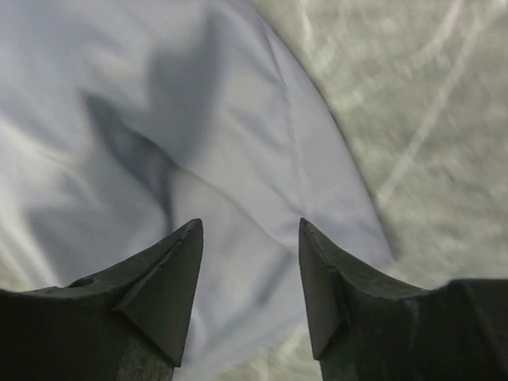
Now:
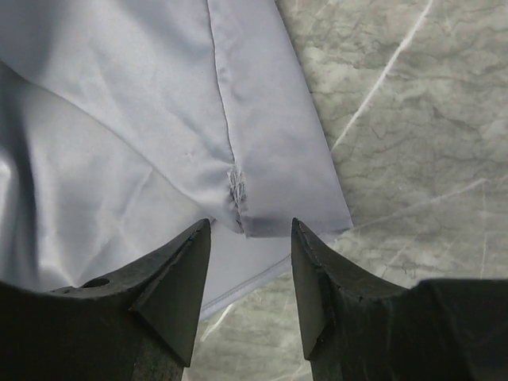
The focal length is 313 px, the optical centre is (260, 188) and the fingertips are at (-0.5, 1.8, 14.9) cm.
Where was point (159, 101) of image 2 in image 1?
[257, 176]
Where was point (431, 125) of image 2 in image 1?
[448, 187]
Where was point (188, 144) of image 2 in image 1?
[274, 203]
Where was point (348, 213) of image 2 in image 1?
[390, 252]
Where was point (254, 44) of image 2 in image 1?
[318, 141]
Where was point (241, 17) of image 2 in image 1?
[309, 125]
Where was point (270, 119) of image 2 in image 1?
[328, 185]
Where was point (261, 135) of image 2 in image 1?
[323, 196]
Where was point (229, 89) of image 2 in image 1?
[301, 167]
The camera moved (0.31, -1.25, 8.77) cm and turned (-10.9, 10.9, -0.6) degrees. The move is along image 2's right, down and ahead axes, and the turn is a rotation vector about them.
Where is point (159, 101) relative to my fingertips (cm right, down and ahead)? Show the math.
Same point in image 1: (257, 176)
Lens distortion: small
Corrected for the turn = (257, 176) rotated by (10.9, -10.9, 0.6) degrees = (196, 114)
Shift in x = 196 - 159 = 37 px
Pixels from centre = 196 - 260 = -64 px
Depth = (focal length * move right - pixels from centre * move ahead) / shift = (313 * 0.31 - (-64) * 8.77) / 37 = (97.03 - (-561.28)) / 37 = 658.31 / 37 = 17.8 cm
Right of the camera = (x - centre x) * depth / focal length = (159 - 260) * 17.8 / 313 = -5.7 cm
Down from the camera = (y - centre y) * depth / focal length = (101 - 188) * 17.8 / 313 = -4.9 cm
Offset = (right, down, depth) - fingertips = (-5.7, -4.9, 17.8) - (-0.5, 1.8, 14.9) = (-5.2, -6.7, 2.9) cm
Is that point where the fingertips would close? no
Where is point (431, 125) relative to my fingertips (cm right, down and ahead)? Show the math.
Same point in image 1: (448, 187)
Lens distortion: small
Corrected for the turn = (448, 187) rotated by (10.9, -10.9, 0.6) degrees = (377, 131)
Shift in x = 377 - 431 = -54 px
Pixels from centre = 377 - 260 = 117 px
Depth = (focal length * move right - pixels from centre * move ahead) / shift = (313 * 0.31 - 117 * 8.77) / (-54) = (97.03 - 1026.09) / (-54) = -929.06 / (-54) = 17.2 cm
Right of the camera = (x - centre x) * depth / focal length = (431 - 260) * 17.2 / 313 = 9.4 cm
Down from the camera = (y - centre y) * depth / focal length = (125 - 188) * 17.2 / 313 = -3.5 cm
Offset = (right, down, depth) - fingertips = (9.4, -3.5, 17.2) - (-0.5, 1.8, 14.9) = (9.9, -5.3, 2.3) cm
Is that point where the fingertips would close? no
